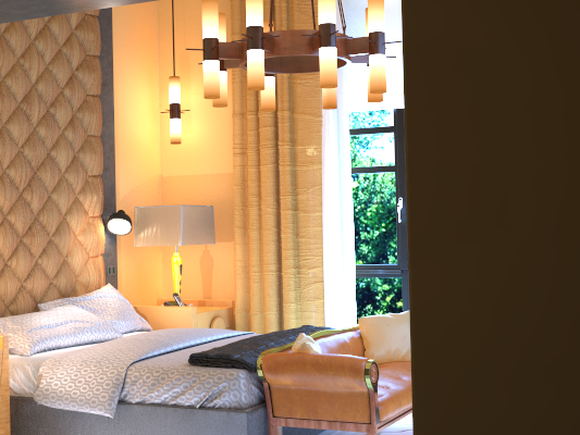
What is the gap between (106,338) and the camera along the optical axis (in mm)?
6150

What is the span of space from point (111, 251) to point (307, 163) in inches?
63.1

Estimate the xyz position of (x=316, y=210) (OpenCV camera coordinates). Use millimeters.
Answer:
(193, -53, 7153)

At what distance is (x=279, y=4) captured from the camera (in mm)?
7239

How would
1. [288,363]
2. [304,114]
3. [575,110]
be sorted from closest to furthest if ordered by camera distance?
1. [575,110]
2. [288,363]
3. [304,114]

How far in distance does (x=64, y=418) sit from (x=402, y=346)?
204 centimetres

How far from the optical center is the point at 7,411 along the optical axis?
520 cm

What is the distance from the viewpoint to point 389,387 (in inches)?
203

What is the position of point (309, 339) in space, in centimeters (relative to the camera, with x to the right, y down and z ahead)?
(10, 65, 511)

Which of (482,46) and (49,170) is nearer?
(482,46)

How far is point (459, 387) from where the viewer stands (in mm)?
1945

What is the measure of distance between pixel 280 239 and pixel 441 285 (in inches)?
211

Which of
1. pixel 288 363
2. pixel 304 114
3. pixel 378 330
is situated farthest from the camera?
pixel 304 114

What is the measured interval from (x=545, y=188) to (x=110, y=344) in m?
4.12

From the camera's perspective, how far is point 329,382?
186 inches

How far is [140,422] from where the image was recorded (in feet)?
16.6

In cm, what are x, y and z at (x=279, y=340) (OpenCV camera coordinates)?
(-6, 70, 551)

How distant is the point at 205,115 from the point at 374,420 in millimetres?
3711

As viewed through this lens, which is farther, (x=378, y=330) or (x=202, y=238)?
(x=202, y=238)

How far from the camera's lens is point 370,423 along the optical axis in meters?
4.69

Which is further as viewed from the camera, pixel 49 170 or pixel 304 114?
pixel 304 114

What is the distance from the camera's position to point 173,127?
758cm

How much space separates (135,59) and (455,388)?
6.10 metres
